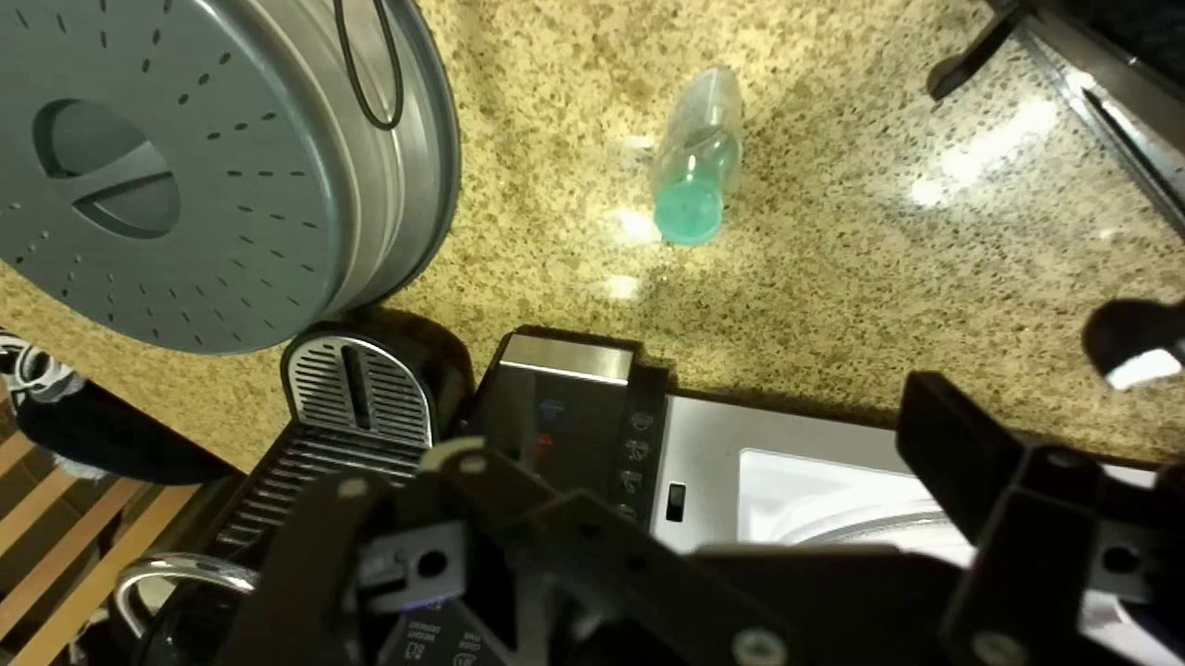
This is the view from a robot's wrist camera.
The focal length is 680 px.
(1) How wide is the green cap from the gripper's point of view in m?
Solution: ~0.02 meters.
